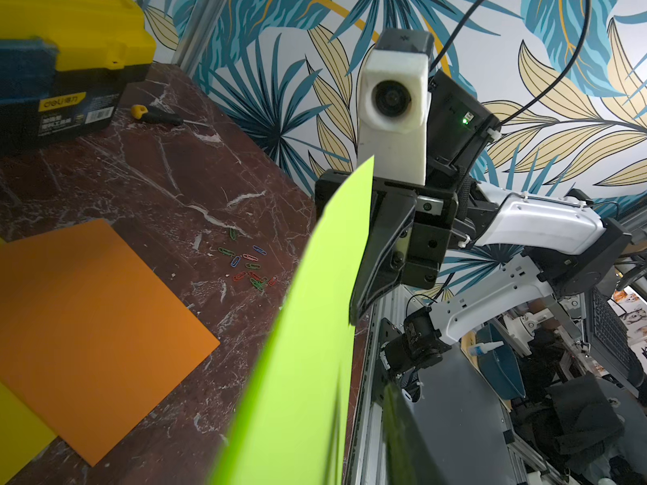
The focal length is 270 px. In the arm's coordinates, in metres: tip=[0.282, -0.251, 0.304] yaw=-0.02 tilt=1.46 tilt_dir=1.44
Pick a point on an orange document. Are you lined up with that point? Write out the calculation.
Orange document: at (85, 334)
Where the gripper would land if lowered straight down: below the image
Offset right in the image ≈ -0.111 m
Offset up in the image ≈ 0.124 m
Image right, in the arm's axes = (cos(yaw), sin(yaw)) = (cos(-0.02), sin(-0.02)) = (1.000, -0.020)
Image up, in the arm's axes = (-sin(yaw), cos(yaw)) = (0.020, 1.000)
Move = offset right × image right + offset up × image up = -0.111 × (1.000, -0.020) + 0.124 × (0.020, 1.000) = (-0.109, 0.126) m
New position = tip + move = (0.282, -0.251) + (-0.109, 0.126) = (0.173, -0.125) m
Distance to move = √((-0.109)² + 0.126²) = 0.167 m
Lined up (within 0.02 m)? 0.167 ≥ 0.02, so no
